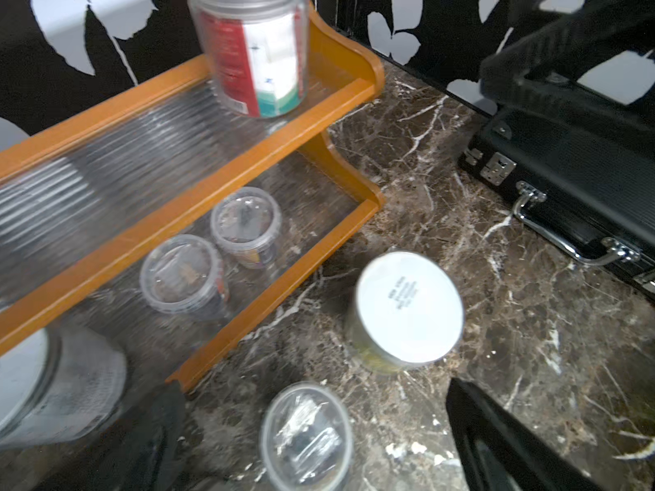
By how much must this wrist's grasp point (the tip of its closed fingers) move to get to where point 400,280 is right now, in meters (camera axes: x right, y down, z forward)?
(0.063, -0.021, 0.133)

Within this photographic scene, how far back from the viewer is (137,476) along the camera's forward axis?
0.252 ft

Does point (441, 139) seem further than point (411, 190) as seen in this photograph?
Yes

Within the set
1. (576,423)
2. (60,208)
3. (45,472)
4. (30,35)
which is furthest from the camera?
(30,35)

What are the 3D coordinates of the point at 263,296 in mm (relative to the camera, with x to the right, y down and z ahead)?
(-70, 51, 296)

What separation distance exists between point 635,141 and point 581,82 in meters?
0.457

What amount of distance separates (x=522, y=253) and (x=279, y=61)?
35.1 cm

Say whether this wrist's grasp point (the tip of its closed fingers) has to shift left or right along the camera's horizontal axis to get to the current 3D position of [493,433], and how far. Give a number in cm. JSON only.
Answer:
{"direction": "right", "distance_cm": 4.8}

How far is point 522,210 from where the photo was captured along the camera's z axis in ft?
1.230

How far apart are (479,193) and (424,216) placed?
0.094 metres

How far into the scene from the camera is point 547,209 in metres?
0.356

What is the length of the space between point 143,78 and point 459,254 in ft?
1.735

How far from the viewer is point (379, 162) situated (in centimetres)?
41.8

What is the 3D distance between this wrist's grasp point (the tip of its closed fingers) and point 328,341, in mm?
210

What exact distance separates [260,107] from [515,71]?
0.560 feet

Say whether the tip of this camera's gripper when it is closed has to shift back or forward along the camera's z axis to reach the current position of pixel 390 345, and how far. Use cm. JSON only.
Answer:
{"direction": "forward", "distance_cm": 11.0}

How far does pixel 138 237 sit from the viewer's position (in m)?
0.168

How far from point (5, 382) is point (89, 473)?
0.190m

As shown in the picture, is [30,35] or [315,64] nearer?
[315,64]

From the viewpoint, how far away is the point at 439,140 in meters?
0.443

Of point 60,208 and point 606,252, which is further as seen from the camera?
point 606,252

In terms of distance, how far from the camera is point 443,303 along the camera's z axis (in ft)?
0.728

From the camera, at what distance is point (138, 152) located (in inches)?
8.23

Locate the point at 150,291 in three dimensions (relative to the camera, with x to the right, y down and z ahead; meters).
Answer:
(-0.153, 0.037, 0.232)

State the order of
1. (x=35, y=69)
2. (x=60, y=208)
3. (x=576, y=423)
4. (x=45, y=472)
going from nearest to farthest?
(x=60, y=208)
(x=45, y=472)
(x=576, y=423)
(x=35, y=69)

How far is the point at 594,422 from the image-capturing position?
0.279 metres

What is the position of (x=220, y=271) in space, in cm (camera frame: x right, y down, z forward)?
(-9.9, 2.2, 25.1)
